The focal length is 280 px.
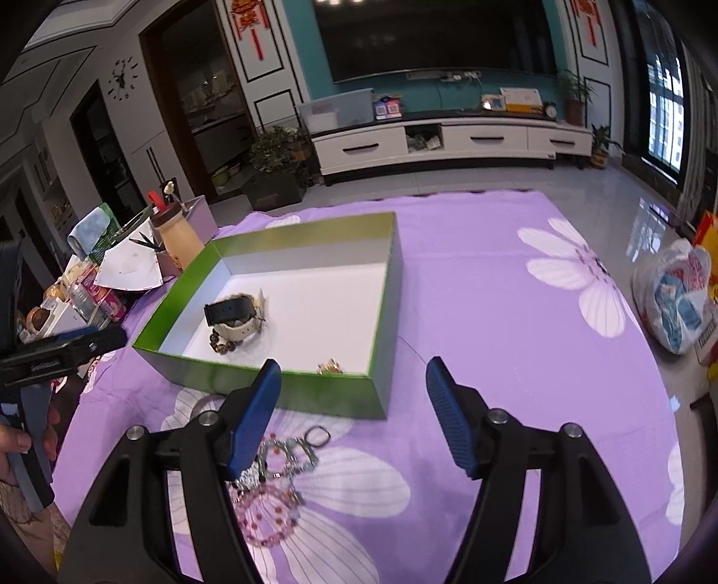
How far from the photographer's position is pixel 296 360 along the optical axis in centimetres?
26.8

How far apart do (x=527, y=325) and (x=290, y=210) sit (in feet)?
5.476

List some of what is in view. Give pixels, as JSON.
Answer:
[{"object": "plastic bag", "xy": [678, 297]}, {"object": "pink bead bracelet", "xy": [265, 517]}]

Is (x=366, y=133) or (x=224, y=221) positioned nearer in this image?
(x=366, y=133)

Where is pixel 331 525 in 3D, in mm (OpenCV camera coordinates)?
(-17, 170, 147)

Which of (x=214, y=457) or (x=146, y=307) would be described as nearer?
(x=214, y=457)

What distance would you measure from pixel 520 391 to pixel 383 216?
22.8 centimetres

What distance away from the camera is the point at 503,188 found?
137.7 centimetres

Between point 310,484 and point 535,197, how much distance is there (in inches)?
21.12

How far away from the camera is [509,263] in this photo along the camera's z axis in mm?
303

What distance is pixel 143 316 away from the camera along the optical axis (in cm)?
40.4

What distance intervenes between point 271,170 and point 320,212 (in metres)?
1.544

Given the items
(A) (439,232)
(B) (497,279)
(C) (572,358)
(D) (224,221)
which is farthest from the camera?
(D) (224,221)

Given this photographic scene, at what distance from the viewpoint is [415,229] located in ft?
1.310

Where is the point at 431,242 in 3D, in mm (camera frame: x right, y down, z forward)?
(106, -69, 367)

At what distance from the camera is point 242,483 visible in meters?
0.180

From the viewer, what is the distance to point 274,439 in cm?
21.0

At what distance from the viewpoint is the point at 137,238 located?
1.533 ft
